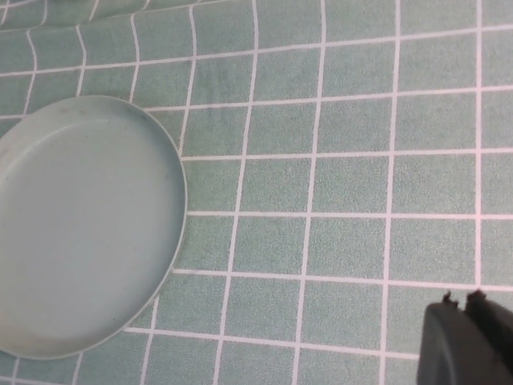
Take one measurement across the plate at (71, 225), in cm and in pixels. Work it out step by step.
Actual size ~ 19.8 cm
Edge pixels: (7, 352), (131, 104)
Size in pixels = sqrt((131 - 7)**2 + (352 - 104)**2) = 277 px
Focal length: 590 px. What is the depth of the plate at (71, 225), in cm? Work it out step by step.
Distance = focal length * actual size / size in pixels = 590 * 19.8 / 277 = 42.2 cm
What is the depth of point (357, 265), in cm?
35.8
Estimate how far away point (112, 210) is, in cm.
43.3
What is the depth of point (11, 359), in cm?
42.4
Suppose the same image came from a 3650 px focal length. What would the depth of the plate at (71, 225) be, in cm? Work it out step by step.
Distance = focal length * actual size / size in pixels = 3650 * 19.8 / 277 = 260.9 cm
